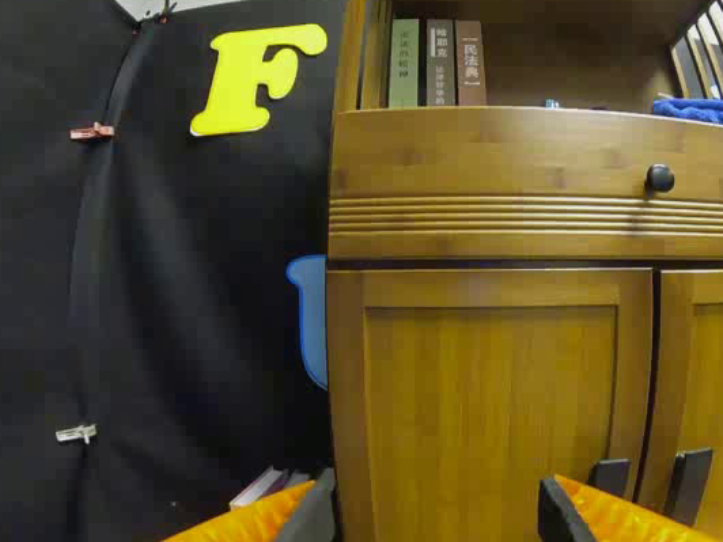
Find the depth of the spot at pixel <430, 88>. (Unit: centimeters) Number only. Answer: 58.6
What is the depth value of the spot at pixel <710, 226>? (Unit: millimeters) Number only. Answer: 295
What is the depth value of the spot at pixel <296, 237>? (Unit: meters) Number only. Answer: 0.827
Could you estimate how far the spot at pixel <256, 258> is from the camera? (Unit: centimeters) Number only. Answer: 83.5
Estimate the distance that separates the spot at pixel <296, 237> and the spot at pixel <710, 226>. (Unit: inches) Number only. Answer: 27.0
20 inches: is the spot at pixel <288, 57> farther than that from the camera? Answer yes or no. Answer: yes
